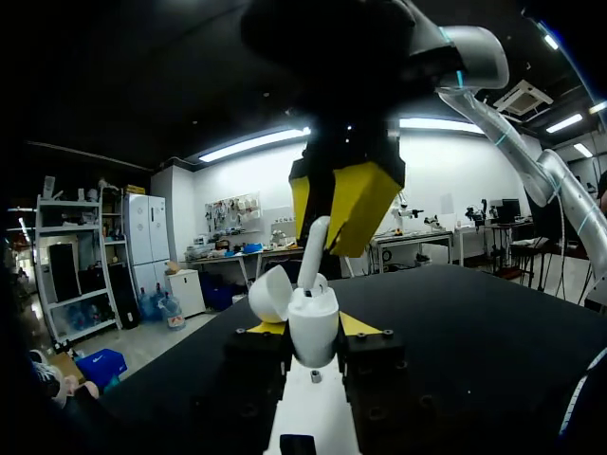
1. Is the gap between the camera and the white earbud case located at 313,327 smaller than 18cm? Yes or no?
Yes.
